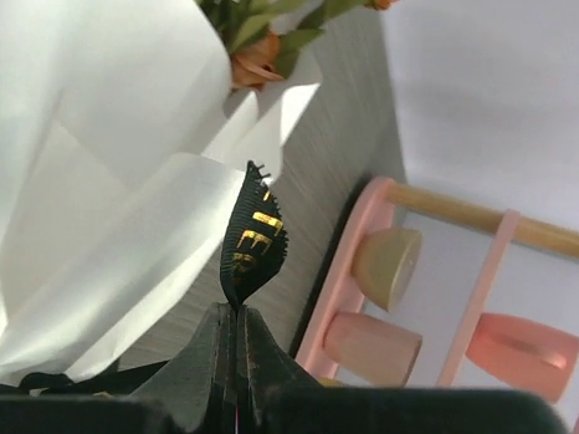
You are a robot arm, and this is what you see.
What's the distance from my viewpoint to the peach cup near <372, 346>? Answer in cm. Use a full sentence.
The range from the camera to the peach cup near <372, 346> is 60.8 cm.
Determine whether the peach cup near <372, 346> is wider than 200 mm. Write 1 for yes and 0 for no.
0
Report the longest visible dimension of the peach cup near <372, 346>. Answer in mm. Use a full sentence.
Measured end to end, the peach cup near <372, 346> is approximately 114 mm.
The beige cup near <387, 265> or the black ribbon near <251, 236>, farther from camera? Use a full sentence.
Between the black ribbon near <251, 236> and the beige cup near <387, 265>, the one that lies farther from the camera is the beige cup.
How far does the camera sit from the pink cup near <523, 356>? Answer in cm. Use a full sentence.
The distance from the camera to the pink cup near <523, 356> is 52.3 cm.
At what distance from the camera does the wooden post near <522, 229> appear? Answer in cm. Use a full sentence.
The z-distance from the camera to the wooden post near <522, 229> is 59.0 cm.
